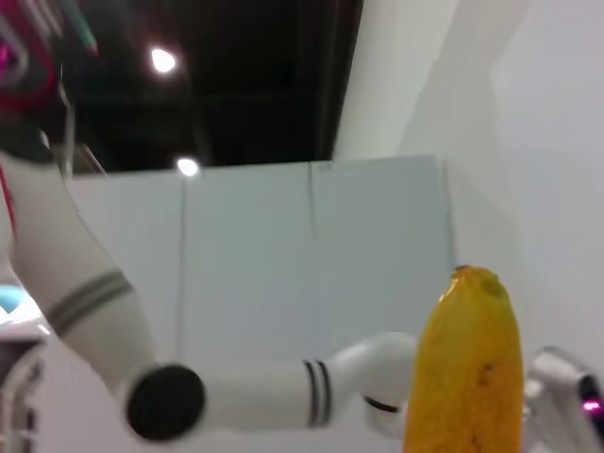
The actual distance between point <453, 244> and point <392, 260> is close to sixteen centimetres.
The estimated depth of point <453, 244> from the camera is one hundred forty-five centimetres.
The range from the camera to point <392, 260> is one hundred forty-five centimetres.
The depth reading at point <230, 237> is one hundred fifty-three centimetres.
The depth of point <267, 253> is one hundred fifty-one centimetres.
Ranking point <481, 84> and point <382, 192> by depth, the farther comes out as point <382, 192>.
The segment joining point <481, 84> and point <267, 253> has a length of sixty-seven centimetres.
